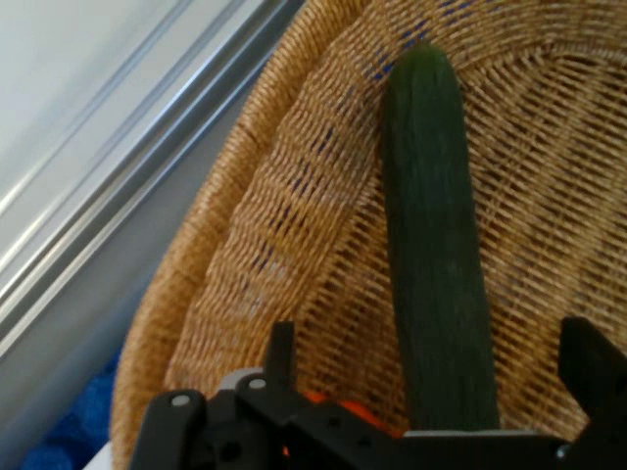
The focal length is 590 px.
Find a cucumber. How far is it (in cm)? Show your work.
Pixel: (438, 291)
Edge pixels: (388, 243), (477, 233)
Size in pixels = √((477 - 388)² + (243 - 233)²) = 90 px
True size ≈ 4.0 cm
Distance = focal length × true size / size in pixels = 590 × 4.0 / 90 = 26.2 cm
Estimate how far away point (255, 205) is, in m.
0.279
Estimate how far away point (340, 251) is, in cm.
30.2
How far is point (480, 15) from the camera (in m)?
0.294
